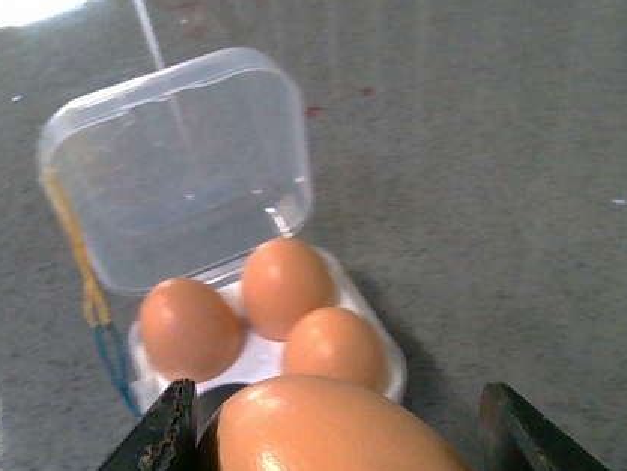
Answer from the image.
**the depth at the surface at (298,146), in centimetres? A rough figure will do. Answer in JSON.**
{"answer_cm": 25}

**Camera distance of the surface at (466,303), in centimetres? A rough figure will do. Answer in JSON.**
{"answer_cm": 30}

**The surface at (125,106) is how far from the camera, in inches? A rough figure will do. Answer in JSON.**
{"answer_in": 8}

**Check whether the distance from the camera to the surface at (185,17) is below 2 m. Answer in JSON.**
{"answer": true}

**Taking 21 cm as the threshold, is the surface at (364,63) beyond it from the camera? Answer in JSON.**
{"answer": true}

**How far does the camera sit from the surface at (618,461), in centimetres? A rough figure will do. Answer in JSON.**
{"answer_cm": 23}

